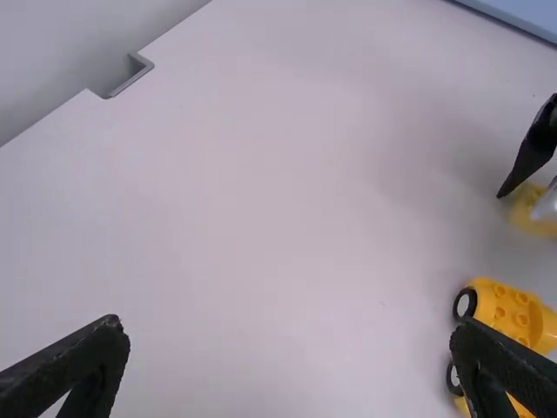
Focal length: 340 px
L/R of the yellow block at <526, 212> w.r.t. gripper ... right
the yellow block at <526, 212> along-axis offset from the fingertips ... 0.200 metres
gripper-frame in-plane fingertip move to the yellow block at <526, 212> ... 0.215 metres to the right / 0.060 metres down
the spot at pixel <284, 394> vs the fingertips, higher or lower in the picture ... lower
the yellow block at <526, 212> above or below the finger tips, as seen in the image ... above
